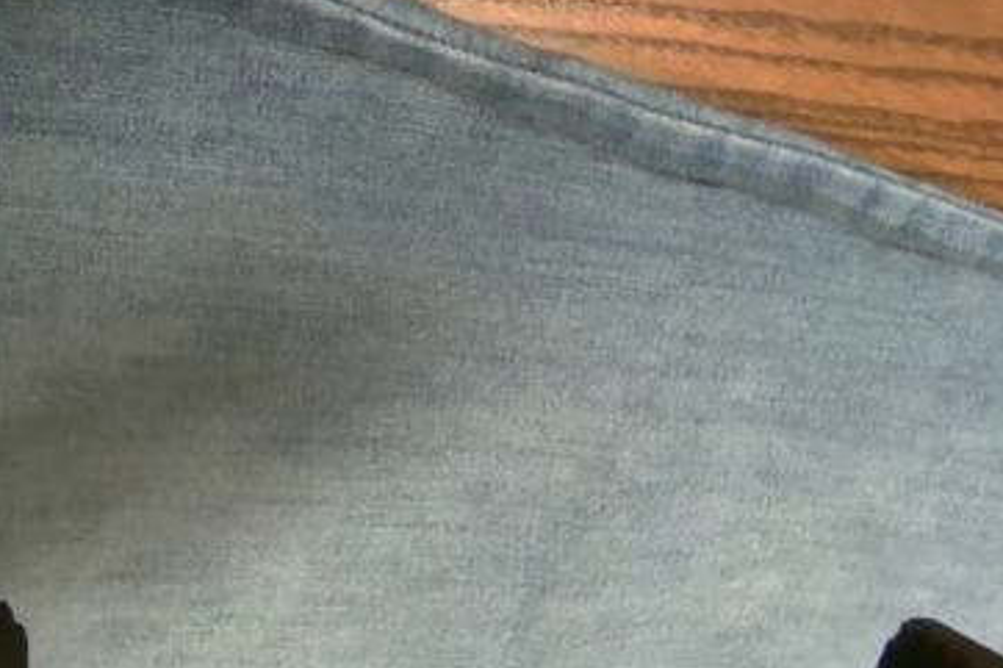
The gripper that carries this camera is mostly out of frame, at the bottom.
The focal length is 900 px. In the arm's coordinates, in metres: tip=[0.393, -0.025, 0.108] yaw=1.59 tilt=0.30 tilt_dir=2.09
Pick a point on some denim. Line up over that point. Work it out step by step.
Denim: pixel (464, 408)
Going straight down, the gripper lands at: (320, 325)
Gap right in the image ~ 0.034 m
Gap up in the image ~ -0.024 m
Image right, in the arm's axes = (cos(yaw), sin(yaw)) = (cos(1.59), sin(1.59)) = (-0.019, 1.000)
Image up, in the arm's axes = (-sin(yaw), cos(yaw)) = (-1.000, -0.019)
Move = gap right * image right + gap up * image up = 0.034 * (-0.019, 1.000) + (-0.024) * (-1.000, -0.019) = (0.023, 0.034) m
Target = tip + move = (0.393, -0.025) + (0.023, 0.034) = (0.416, 0.009) m
Distance to move = sqrt(0.023**2 + 0.034**2) = 0.041 m
Already lined up (within 0.02 m)? 0.041 >= 0.02, so no
